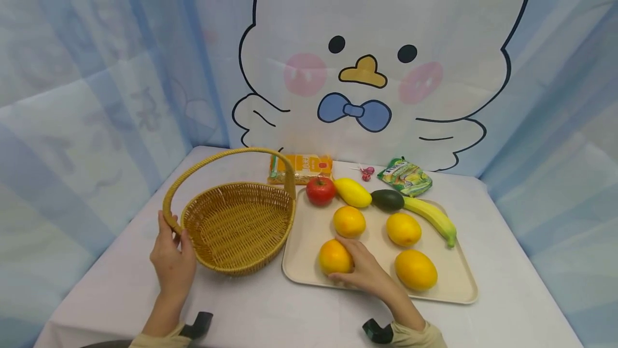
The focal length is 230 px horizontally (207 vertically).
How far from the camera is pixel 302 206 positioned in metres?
0.658

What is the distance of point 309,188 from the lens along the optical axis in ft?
2.075

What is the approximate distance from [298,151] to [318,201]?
0.858 ft

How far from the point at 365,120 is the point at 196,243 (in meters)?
0.570

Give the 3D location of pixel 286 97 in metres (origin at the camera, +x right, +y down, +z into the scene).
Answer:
(-0.058, -0.246, 0.662)

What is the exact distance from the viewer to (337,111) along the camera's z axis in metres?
0.700

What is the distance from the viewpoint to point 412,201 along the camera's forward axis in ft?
2.150

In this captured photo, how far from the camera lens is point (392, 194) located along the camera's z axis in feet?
2.098

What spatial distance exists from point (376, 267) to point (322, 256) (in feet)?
0.360

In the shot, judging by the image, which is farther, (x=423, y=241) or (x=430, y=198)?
(x=430, y=198)

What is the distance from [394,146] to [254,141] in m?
0.475

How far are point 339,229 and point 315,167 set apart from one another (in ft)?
0.827

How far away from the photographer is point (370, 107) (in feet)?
2.187

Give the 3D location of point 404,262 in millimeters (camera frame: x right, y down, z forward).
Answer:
(204, 200, 490)

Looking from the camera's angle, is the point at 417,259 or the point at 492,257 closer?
the point at 417,259

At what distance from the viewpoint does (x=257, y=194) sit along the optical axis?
2.117ft

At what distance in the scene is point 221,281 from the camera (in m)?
0.497

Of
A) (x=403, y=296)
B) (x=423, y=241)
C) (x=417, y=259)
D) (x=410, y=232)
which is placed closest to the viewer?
(x=403, y=296)

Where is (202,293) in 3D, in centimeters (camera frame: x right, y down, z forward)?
(-21.0, 26.1, 47.2)

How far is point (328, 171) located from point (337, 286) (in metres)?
0.362

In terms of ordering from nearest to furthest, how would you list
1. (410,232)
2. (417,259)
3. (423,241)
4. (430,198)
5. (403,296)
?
1. (403,296)
2. (417,259)
3. (410,232)
4. (423,241)
5. (430,198)

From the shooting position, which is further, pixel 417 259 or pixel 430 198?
pixel 430 198

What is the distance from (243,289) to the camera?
0.484m
